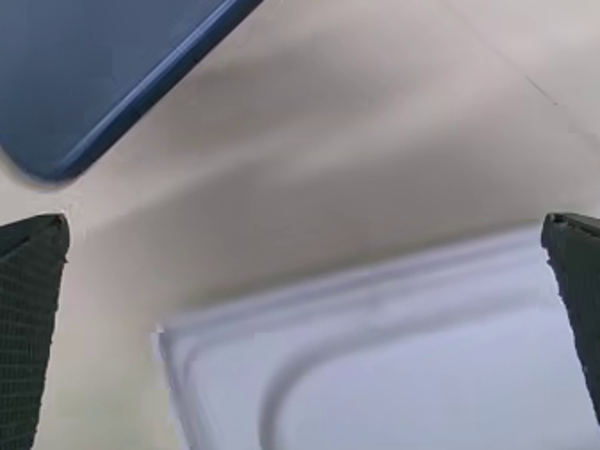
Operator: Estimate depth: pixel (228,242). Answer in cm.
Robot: Approximately 25.6 cm
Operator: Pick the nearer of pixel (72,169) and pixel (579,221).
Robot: Pixel (579,221)
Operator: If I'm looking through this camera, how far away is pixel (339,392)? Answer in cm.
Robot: Approximately 21.8 cm
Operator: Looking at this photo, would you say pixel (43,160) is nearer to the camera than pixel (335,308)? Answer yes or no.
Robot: Yes
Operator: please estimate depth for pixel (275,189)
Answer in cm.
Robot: Approximately 27.6 cm
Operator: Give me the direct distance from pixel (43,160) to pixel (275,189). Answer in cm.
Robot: Approximately 12.0 cm
